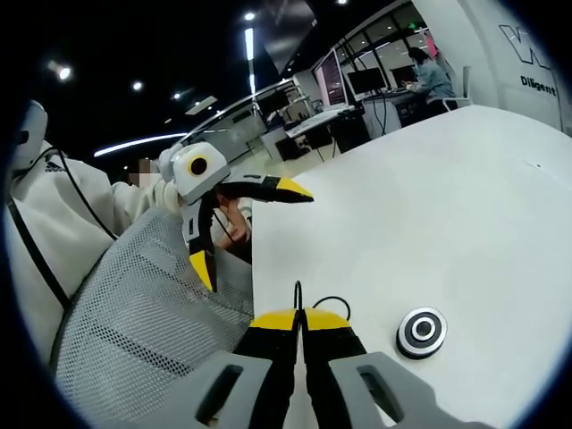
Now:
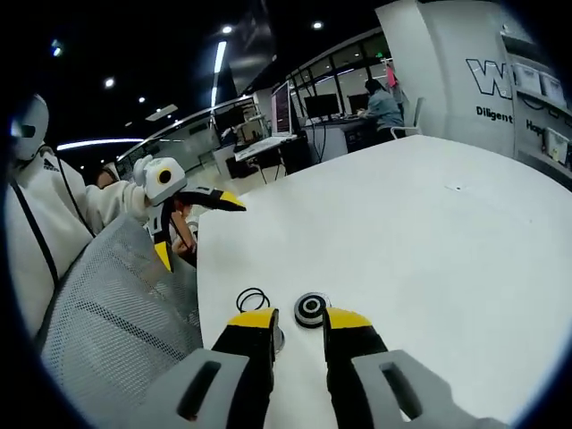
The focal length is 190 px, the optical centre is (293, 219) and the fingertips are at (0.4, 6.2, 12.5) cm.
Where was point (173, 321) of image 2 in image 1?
[213, 341]
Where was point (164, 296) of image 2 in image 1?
[201, 310]
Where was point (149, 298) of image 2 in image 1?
[182, 314]
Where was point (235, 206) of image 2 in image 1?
[298, 195]
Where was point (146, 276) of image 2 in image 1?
[179, 286]
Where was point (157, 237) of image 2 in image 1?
[193, 244]
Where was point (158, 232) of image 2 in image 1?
[194, 239]
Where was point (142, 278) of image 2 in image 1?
[173, 289]
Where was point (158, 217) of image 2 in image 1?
[195, 219]
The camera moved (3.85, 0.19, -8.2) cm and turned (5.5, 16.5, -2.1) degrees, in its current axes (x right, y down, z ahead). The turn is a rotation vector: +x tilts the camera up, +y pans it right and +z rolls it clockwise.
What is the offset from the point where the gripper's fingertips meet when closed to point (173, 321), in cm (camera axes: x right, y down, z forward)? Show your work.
Same point in image 1: (213, 341)
Lens distortion: significant, but it mostly cancels in the depth
Without the rotation = (213, 341) rotated by (-5.5, -16.5, 2.1) degrees = (120, 393)
Parallax in y = 393 - 321 = 72 px
Pixels from centre = 393 - 219 = 174 px
Depth = (focal length * move down - pixels from centre * move ahead) / parallax = (190 * 0.19 - 174 * (-8.2)) / 72 = (36.1 - (-1426.8)) / 72 = 1462.9 / 72 = 20.3 cm
Right of the camera: about -17.3 cm
Down from the camera: about 14.6 cm
Offset = (right, down, depth) - fingertips = (-17.3, 14.6, 20.3) - (0.4, 6.2, 12.5) = (-17.7, 8.4, 7.8) cm
Between the fingers? no
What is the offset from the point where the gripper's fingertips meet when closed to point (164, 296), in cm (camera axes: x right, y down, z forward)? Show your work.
Same point in image 1: (201, 310)
Lens distortion: too large to triangulate
Depth: about 22.6 cm
Right of the camera: about -20.2 cm
Down from the camera: about 12.0 cm
Offset = (right, down, depth) - fingertips = (-20.2, 12.0, 22.6) - (0.4, 6.2, 12.5) = (-20.6, 5.8, 10.1) cm
Between the fingers? no
